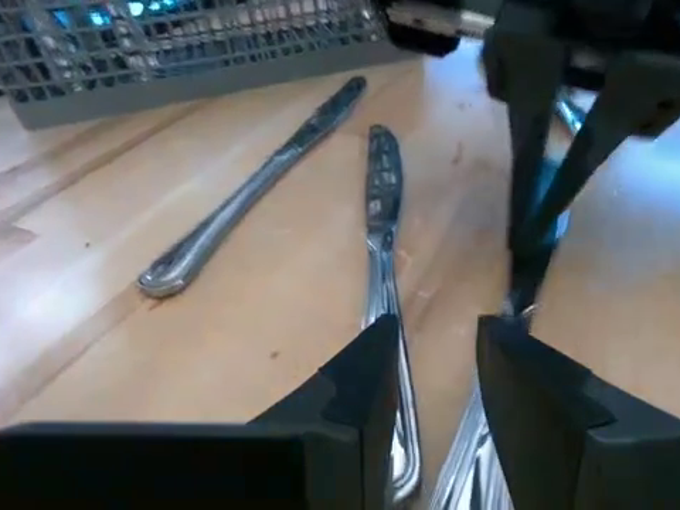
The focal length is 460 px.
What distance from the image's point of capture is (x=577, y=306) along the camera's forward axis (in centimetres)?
16.1

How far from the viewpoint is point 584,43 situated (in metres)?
0.165

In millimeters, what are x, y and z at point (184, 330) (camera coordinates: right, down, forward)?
(-58, 29, 179)

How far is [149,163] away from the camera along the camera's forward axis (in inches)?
11.34

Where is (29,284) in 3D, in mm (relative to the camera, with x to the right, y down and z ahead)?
(-135, 13, 213)

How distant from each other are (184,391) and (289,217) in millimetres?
98

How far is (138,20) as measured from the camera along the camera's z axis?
32.2 cm

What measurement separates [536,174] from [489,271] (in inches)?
1.70

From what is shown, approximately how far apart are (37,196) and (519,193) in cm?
25.8

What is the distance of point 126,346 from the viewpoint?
0.581 feet

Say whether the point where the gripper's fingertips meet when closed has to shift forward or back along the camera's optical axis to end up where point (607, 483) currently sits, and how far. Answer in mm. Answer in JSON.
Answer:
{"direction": "back", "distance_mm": 63}

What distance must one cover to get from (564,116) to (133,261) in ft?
0.810

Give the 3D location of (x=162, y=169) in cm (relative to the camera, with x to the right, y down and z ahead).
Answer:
(-10.3, -5.0, 28.0)

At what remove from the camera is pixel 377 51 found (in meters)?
0.366

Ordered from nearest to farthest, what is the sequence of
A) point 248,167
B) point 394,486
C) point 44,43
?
point 394,486
point 248,167
point 44,43

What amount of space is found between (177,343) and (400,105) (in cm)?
21.7

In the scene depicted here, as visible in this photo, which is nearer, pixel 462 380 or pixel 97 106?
pixel 462 380

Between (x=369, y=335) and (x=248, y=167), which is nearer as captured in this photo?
(x=369, y=335)

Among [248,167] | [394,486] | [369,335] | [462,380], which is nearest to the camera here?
[369,335]

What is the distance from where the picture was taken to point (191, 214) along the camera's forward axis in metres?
0.240

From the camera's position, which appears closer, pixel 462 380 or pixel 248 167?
pixel 462 380

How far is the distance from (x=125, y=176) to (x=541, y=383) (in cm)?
27.0

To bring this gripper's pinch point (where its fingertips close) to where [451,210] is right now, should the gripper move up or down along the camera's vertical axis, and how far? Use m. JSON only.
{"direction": "up", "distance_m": 0.041}

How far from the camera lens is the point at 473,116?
286mm

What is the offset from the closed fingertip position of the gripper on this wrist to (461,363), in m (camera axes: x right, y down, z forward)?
(0.020, 0.016, 0.043)

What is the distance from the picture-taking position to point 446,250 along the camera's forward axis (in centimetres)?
19.3

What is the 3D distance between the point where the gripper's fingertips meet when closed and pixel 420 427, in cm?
4.2
